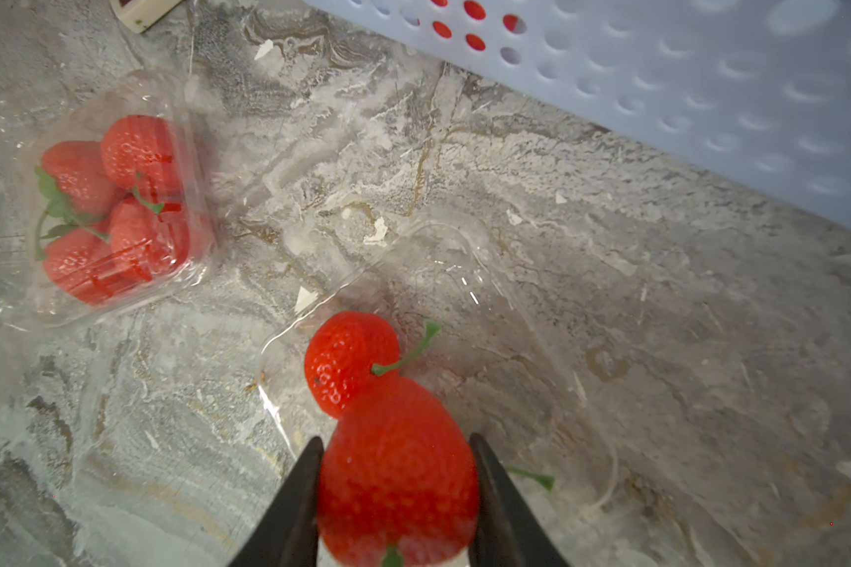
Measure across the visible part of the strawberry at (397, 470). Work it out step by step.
True size ~ 3.5 cm
Endpoints: (320, 470), (475, 470)
Size in the image = 475 - 320 = 155 px
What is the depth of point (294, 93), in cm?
17.9
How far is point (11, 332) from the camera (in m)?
0.216
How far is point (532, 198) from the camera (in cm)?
14.3
